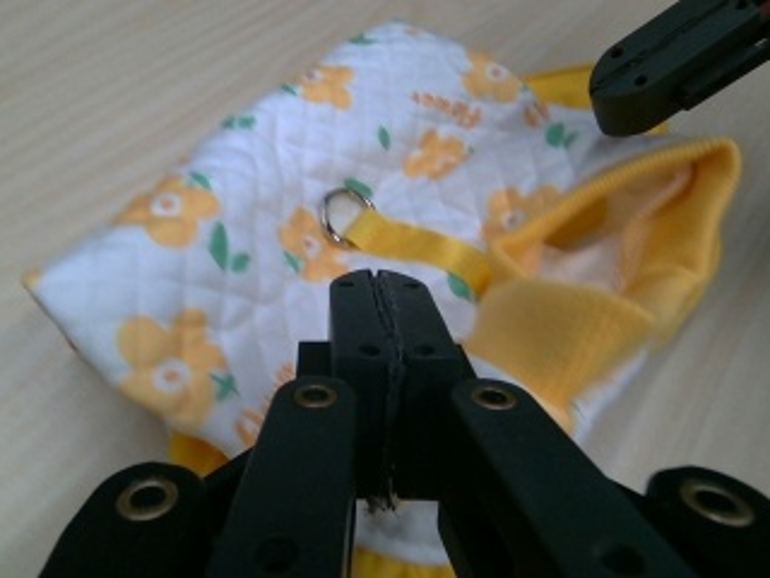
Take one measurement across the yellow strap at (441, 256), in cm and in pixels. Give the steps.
True span ~ 5.0 cm
Opposite edges: (355, 222), (489, 276)
Apparent span = sqrt((489 - 355)**2 + (276 - 222)**2) = 144 px
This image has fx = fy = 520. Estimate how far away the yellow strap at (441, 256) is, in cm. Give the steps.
Depth = focal length * true span / apparent span = 520 * 5.0 / 144 = 18.1 cm
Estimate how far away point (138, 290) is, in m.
0.128
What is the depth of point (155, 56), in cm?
22.9
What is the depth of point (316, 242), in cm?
17.5
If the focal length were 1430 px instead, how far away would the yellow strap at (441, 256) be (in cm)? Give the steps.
Depth = focal length * true span / apparent span = 1430 * 5.0 / 144 = 49.7 cm
